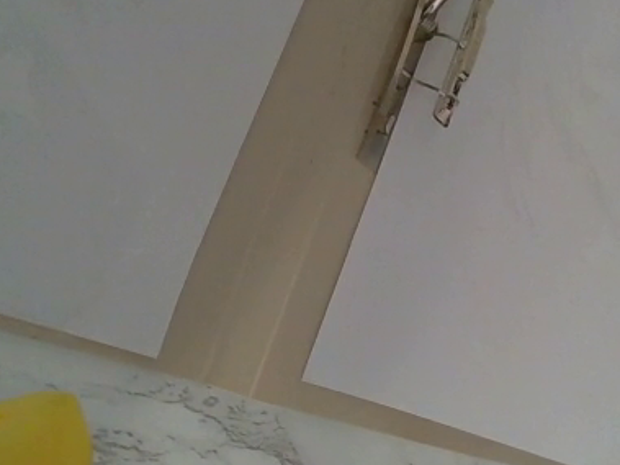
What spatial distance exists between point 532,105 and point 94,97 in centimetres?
20.7

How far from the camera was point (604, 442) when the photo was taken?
0.916 ft

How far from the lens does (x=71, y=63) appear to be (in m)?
0.219

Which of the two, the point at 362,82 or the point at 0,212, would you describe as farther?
the point at 362,82

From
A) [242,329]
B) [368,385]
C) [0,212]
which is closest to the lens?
[0,212]

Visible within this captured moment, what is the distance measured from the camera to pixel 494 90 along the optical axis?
30.2cm

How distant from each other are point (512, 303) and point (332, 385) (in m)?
0.102

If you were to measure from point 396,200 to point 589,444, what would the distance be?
14.5 centimetres

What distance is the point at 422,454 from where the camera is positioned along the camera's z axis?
29.8 centimetres

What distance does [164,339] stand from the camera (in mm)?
238

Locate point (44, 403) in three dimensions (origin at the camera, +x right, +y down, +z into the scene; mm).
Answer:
(-35, 23, 91)

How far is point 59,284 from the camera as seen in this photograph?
222 mm

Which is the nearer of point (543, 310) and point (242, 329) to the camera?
point (242, 329)

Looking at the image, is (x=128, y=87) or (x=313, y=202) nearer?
(x=128, y=87)

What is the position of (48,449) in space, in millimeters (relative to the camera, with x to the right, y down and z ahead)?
(-35, 29, 90)

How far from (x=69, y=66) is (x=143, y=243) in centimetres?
6.3

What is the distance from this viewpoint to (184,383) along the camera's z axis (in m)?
0.244

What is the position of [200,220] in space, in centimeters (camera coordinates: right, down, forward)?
(-3.9, -0.5, 24.2)

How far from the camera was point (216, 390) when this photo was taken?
0.251 meters

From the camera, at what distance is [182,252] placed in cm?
24.0

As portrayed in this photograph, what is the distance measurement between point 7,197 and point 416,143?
0.528 ft

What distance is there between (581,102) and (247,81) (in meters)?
0.180

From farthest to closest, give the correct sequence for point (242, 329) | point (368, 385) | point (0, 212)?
point (368, 385) → point (242, 329) → point (0, 212)
